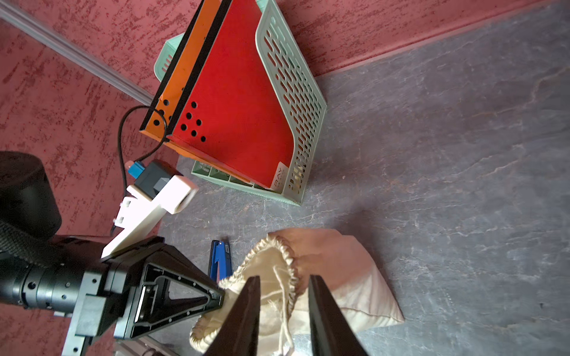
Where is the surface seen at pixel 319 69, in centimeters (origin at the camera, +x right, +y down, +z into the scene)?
(10.9, -28.1, 57.5)

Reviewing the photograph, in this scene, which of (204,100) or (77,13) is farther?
(77,13)

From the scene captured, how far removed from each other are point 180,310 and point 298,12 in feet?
1.75

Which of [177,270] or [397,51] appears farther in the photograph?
[397,51]

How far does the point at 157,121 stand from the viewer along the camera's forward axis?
0.906 ft

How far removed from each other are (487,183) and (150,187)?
1.556 feet

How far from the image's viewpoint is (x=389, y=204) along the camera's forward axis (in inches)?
15.02

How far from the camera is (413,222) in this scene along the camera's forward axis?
0.35 m

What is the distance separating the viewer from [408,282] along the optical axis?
1.089ft

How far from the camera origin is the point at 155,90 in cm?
74.4

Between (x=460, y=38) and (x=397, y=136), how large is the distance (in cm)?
22.8

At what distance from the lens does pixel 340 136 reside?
47.7 cm

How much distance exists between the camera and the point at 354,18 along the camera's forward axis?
44.0 cm

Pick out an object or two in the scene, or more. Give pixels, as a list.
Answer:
- slack cord (283, 296)

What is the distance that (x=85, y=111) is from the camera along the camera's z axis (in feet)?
2.02

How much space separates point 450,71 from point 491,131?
0.14 meters

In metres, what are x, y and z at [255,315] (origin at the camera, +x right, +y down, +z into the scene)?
(-0.011, 0.055, 0.084)

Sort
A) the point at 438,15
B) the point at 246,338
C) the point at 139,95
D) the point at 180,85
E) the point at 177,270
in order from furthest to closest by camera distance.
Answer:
1. the point at 139,95
2. the point at 438,15
3. the point at 180,85
4. the point at 177,270
5. the point at 246,338
